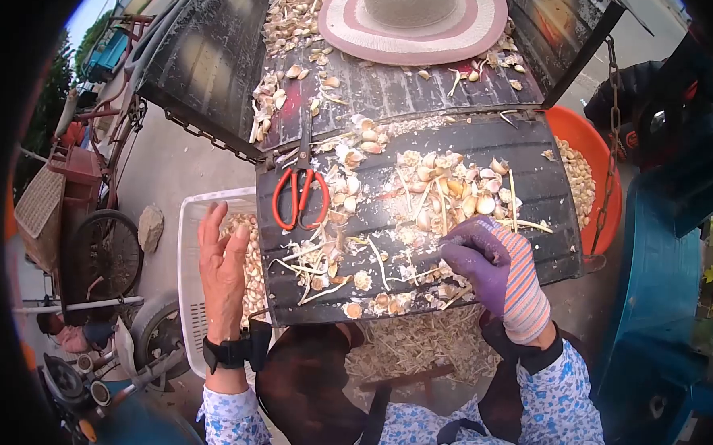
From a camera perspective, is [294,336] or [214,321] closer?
[214,321]

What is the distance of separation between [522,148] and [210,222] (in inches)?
18.31

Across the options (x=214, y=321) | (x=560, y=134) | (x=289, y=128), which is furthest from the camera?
(x=560, y=134)

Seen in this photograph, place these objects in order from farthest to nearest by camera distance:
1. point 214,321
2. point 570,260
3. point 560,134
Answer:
point 560,134 > point 570,260 > point 214,321

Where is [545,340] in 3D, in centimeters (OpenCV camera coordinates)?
(18.0, 11.4, 16.6)

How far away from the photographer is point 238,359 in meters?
0.245

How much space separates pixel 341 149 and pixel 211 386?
0.386 m

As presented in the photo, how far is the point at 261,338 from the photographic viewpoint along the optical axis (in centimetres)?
28.1

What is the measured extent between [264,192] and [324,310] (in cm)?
22.6

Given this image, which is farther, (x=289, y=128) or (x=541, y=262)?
(x=289, y=128)

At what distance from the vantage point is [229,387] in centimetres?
22.0

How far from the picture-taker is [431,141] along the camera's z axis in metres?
0.355

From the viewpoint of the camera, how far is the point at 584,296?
1.889 feet

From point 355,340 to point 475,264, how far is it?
1.930 ft

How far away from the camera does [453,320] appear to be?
2.096 feet

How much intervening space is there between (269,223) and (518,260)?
0.369 metres

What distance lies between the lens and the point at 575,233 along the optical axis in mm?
283

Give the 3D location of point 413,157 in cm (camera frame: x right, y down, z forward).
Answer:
(8.3, -9.8, 35.3)

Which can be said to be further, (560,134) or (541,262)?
(560,134)

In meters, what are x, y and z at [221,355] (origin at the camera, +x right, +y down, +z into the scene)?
(-0.157, 0.145, 0.219)

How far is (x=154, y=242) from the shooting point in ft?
3.333

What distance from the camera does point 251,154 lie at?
16.17 inches

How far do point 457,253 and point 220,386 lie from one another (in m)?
0.313
